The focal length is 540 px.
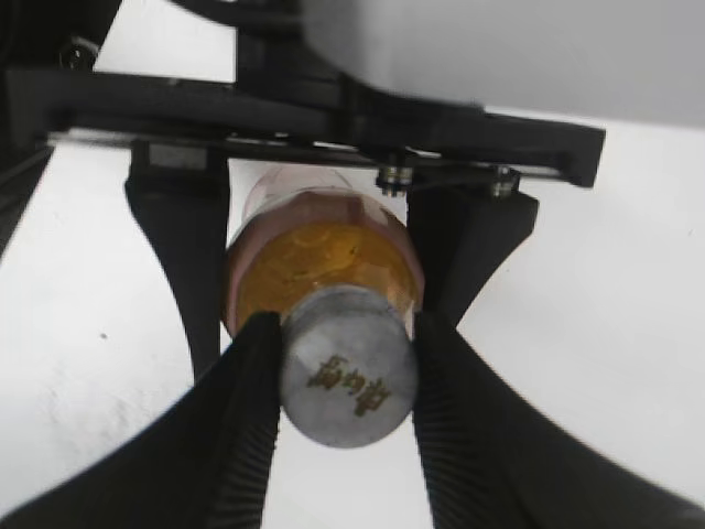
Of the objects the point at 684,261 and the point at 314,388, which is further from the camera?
the point at 684,261

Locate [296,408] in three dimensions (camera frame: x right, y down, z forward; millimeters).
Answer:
(-11, 31, 102)

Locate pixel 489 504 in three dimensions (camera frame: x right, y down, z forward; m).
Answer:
(0.016, 0.030, 0.063)

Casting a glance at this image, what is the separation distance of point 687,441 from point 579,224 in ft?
0.636

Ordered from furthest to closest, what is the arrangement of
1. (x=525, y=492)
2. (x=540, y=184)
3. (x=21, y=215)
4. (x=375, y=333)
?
(x=540, y=184), (x=21, y=215), (x=375, y=333), (x=525, y=492)

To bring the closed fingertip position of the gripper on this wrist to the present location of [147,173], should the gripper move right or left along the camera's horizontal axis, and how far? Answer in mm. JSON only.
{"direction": "left", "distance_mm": 46}

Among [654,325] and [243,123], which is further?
[654,325]

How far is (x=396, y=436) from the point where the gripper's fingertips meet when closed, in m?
0.255

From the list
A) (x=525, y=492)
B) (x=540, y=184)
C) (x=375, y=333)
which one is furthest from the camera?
(x=540, y=184)

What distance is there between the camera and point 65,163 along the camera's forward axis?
0.286 m

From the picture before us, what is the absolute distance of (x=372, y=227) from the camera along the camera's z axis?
13.9cm

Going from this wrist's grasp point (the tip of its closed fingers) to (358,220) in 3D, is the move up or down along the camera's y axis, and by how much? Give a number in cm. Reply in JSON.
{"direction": "up", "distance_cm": 3.1}

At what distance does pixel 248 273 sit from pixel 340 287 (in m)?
0.031

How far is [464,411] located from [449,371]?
12mm

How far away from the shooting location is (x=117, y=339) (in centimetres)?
30.7

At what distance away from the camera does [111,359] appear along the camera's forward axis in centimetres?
30.8

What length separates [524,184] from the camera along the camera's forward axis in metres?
0.339

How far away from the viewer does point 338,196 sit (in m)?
0.148

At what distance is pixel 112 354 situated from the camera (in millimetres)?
308

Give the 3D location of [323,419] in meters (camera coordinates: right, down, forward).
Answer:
(-0.006, 0.033, 0.102)

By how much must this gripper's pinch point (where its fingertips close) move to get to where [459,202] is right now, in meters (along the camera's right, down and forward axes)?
(0.030, -0.037, 0.026)

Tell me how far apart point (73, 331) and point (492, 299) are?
9.82 inches

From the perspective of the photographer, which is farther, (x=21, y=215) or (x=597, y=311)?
(x=597, y=311)

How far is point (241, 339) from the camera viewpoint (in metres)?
0.104

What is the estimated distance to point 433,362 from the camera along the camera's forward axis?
0.317ft
